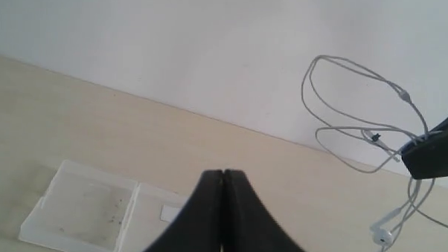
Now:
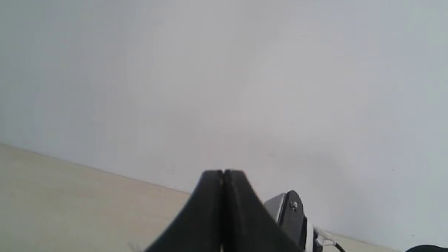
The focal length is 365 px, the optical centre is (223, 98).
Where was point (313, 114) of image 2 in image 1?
[293, 22]
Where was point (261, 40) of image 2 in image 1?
out of view
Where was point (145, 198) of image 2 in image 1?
[108, 104]
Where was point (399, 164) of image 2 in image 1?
[373, 80]
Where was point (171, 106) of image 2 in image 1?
[136, 4]
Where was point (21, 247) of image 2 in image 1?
out of view
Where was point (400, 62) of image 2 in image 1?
out of view
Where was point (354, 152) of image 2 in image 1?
[331, 65]
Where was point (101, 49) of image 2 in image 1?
out of view
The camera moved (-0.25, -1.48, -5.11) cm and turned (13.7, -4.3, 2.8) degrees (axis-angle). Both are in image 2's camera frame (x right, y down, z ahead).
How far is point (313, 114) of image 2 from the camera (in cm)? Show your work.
Match in image 1: (293, 22)
Lens distortion: small
Without the rotation = (293, 22) rotated by (-13.7, 4.3, -2.8) degrees = (318, 106)
Disparity in y = 106 − 114 = -8 px, too small to triangulate
Estimated depth ≈ 68.2 cm
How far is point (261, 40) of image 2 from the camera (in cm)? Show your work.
Match in image 1: out of view, so can't triangulate
Estimated depth ≈ 64.2 cm
